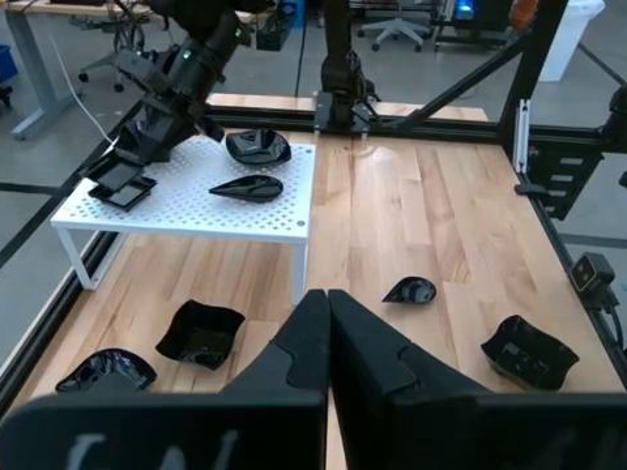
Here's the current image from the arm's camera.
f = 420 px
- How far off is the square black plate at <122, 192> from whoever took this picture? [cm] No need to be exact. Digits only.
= 52
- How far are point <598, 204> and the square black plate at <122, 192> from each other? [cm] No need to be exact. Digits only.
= 245
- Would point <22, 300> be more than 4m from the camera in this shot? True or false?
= False
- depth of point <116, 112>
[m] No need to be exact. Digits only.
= 2.74
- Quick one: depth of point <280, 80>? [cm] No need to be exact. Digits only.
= 310
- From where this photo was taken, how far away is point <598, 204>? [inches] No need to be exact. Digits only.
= 89
